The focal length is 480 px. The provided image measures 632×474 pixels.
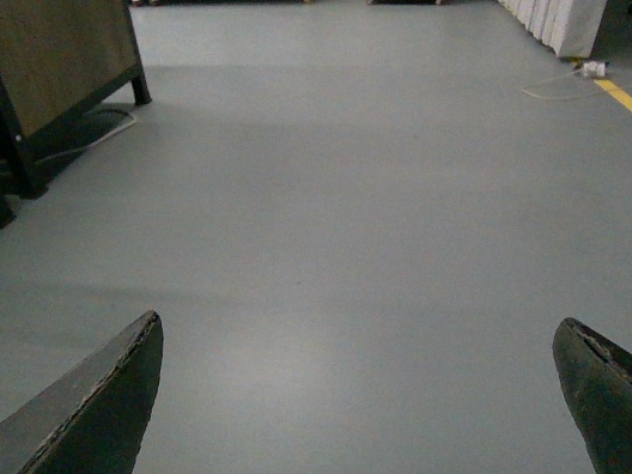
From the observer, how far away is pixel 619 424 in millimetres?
81

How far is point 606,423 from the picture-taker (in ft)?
0.275

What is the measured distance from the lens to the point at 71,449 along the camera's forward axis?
0.070 meters

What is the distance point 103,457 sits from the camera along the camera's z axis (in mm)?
78

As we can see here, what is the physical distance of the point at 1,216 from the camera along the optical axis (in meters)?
1.101

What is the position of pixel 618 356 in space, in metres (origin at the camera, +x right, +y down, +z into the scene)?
(0.054, 0.021, 0.084)

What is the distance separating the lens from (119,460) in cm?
8.3

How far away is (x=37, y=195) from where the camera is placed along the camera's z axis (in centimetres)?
120.0

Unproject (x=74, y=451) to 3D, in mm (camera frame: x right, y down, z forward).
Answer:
(-36, 32, 71)

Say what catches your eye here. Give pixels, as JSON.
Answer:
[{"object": "dark wooden stand", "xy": [31, 40]}]

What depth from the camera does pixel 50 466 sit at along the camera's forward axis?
66 mm
